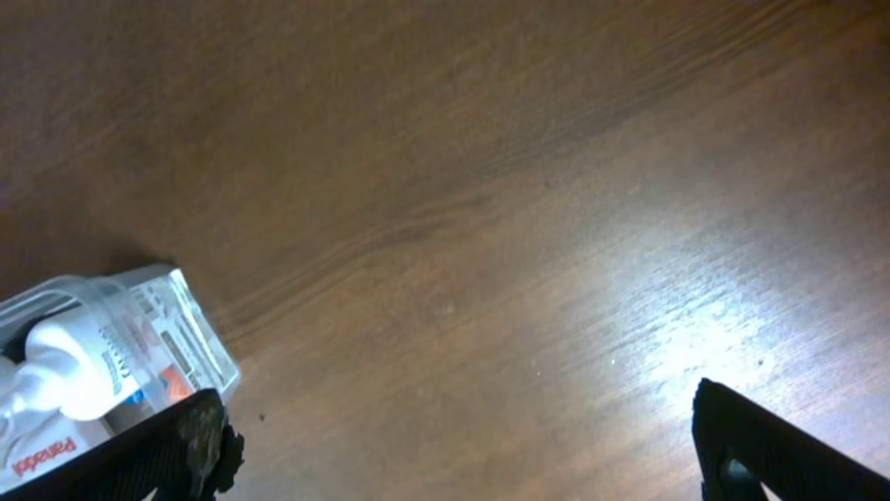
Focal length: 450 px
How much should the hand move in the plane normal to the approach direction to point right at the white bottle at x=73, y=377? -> The alignment correction needed for the white bottle at x=73, y=377 in gripper coordinates is 20.2 centimetres left and 9.4 centimetres down.
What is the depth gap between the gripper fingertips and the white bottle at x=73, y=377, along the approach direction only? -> Close to 11.9 centimetres.
